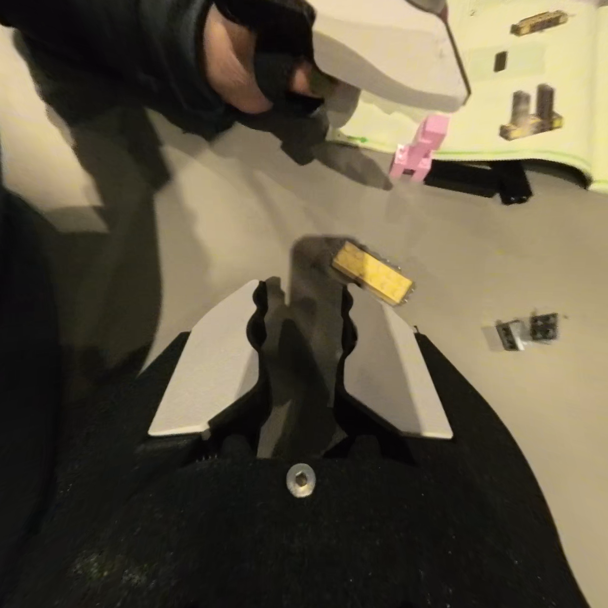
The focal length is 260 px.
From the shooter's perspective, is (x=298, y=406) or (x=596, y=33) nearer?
(x=298, y=406)

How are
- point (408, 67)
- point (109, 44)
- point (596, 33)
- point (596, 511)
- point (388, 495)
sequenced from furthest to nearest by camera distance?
point (596, 33) > point (109, 44) > point (596, 511) > point (408, 67) > point (388, 495)

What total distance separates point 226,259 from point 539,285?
0.209 meters

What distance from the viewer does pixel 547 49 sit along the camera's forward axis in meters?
0.189

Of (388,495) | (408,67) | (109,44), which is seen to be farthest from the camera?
(109,44)

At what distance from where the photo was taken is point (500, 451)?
0.191ft

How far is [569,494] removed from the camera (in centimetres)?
14.1

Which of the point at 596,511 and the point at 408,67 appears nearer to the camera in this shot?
the point at 408,67

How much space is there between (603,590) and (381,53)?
267 mm

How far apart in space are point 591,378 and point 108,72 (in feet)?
1.362

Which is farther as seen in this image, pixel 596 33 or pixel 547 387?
pixel 596 33

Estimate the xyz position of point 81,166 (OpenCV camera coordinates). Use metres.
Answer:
(-0.171, -0.106, 0.196)

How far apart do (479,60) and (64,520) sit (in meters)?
0.329

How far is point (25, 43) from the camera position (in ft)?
0.732

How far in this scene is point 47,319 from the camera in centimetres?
16.9

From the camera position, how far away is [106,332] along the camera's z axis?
0.168 m

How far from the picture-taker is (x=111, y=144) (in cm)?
20.0

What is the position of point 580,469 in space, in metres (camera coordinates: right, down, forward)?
(0.156, 0.093, 0.144)

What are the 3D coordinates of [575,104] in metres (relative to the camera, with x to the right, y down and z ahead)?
(0.188, -0.138, 0.176)

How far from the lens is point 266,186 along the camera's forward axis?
18.8cm

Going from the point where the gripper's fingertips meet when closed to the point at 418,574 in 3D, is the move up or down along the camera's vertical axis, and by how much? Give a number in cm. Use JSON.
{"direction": "down", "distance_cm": 5.1}

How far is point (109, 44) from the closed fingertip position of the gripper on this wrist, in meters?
0.220

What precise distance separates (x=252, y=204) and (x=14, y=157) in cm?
19.3

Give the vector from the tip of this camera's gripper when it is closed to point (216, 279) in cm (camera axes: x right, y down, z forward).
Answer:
(-6.0, -0.7, 3.1)

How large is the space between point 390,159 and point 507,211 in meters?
0.090

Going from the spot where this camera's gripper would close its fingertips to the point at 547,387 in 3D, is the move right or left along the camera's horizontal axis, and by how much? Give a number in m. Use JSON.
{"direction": "right", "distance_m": 0.146}

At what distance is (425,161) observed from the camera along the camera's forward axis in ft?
0.565
